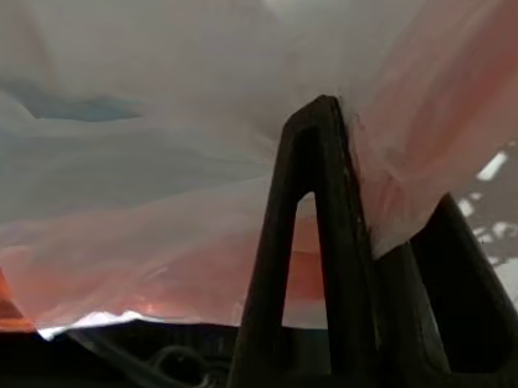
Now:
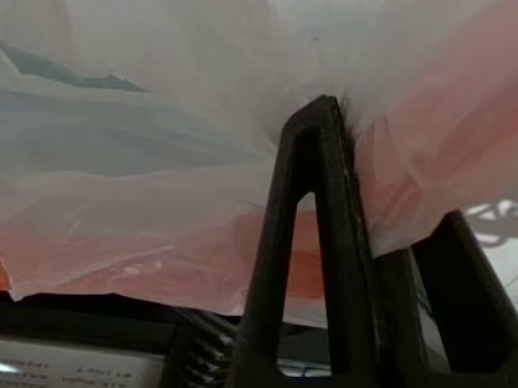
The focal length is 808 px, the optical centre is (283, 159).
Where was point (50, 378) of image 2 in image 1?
out of view
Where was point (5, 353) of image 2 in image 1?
out of view
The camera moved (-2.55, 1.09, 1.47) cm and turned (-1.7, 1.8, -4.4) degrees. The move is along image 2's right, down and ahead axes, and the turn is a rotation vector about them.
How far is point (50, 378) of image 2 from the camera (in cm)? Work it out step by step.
Match in image 1: out of view, so can't triangulate
Depth by eye ~ 27.6 cm
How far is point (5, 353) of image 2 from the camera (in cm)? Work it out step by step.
Match in image 1: out of view, so can't triangulate
Depth by eye ~ 26.0 cm
